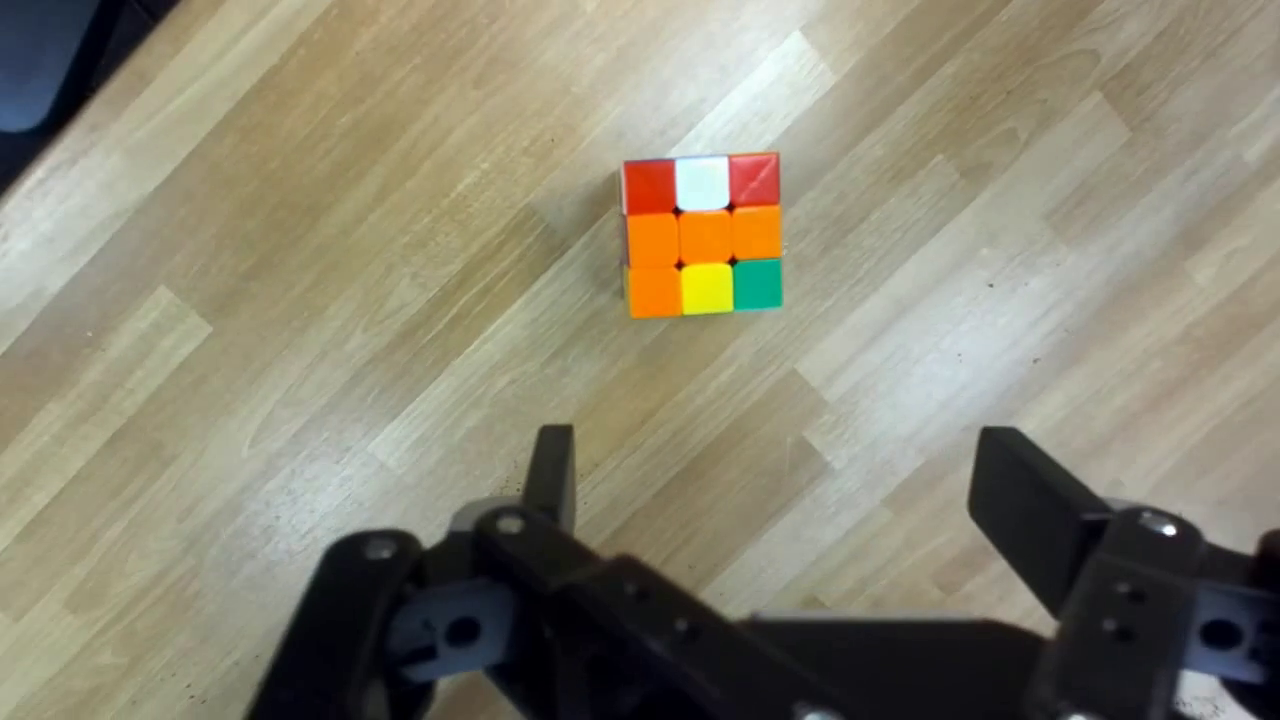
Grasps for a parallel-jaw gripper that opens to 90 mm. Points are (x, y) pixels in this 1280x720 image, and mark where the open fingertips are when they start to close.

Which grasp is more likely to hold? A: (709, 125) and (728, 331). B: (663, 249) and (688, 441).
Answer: A

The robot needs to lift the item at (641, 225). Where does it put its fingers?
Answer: [[593, 238], [789, 227]]

